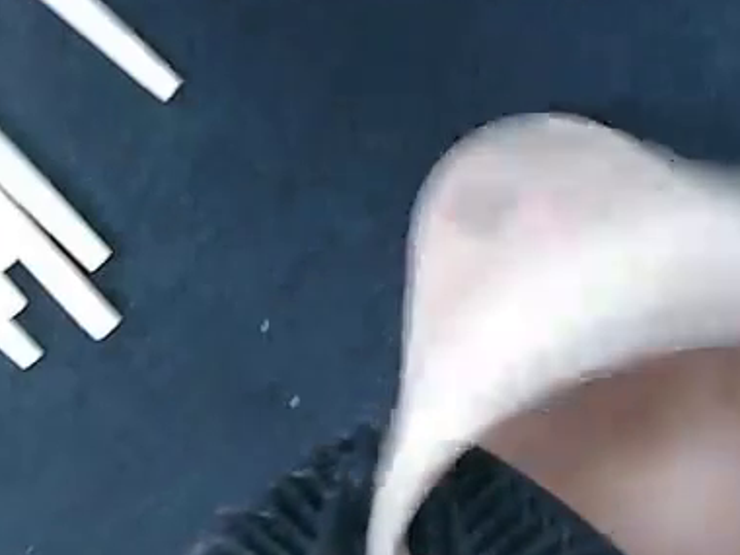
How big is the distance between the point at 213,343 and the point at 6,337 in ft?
0.139

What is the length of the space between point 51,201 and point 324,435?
0.073 metres

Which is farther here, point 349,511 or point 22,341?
point 22,341

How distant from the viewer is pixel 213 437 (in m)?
0.196

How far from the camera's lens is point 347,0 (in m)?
0.172

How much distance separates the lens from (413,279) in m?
0.184

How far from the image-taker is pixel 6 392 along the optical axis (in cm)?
19.6

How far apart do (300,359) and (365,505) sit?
0.233 ft

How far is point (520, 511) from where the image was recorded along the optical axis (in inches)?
4.52

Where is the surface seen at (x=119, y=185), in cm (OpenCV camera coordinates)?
(-4.9, -1.8, 18.3)

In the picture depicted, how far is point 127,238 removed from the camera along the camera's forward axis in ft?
0.609

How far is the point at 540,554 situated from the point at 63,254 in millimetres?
122

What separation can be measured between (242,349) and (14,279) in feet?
0.156

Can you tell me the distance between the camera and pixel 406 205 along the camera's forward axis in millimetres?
181

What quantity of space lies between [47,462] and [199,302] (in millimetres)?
51

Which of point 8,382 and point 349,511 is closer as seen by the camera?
point 349,511

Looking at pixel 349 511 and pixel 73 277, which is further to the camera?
pixel 73 277

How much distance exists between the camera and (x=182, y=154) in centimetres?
18.1

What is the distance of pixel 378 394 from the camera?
0.193 meters

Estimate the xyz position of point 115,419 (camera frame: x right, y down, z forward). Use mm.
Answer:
(-55, 31, 196)

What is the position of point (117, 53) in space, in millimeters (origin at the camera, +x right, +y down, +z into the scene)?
(-47, -42, 176)
